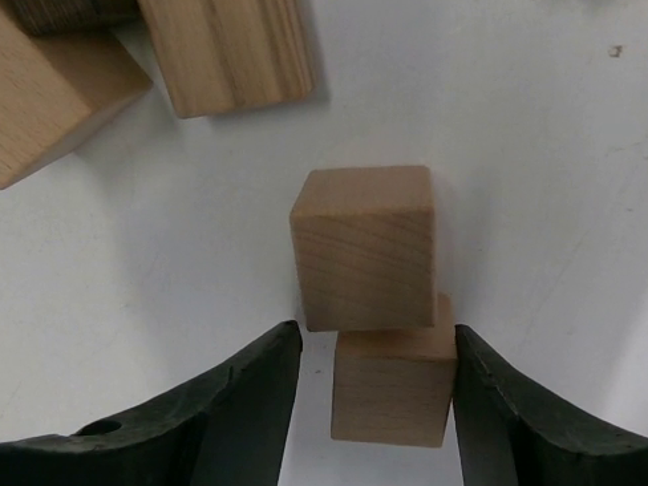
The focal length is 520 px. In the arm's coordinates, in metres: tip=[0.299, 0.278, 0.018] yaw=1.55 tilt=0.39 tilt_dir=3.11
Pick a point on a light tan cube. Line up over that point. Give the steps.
Light tan cube: pixel (33, 96)
Going straight down, the gripper lands at: (373, 334)
Offset right in the image ≈ -0.061 m
Offset up in the image ≈ 0.070 m
Image right, in the arm's axes = (cos(yaw), sin(yaw)) = (cos(1.55), sin(1.55)) = (0.021, 1.000)
Image up, in the arm's axes = (-sin(yaw), cos(yaw)) = (-1.000, 0.021)
Move = offset right * image right + offset up * image up = -0.061 * (0.021, 1.000) + 0.070 * (-1.000, 0.021) = (-0.071, -0.060) m
Goal = tip + move = (0.299, 0.278) + (-0.071, -0.060) = (0.228, 0.218) m
Length of the move = sqrt((-0.071)^2 + (-0.060)^2) = 0.093 m
Lined up to begin with (within 0.02 m)? 0.093 >= 0.02, so no
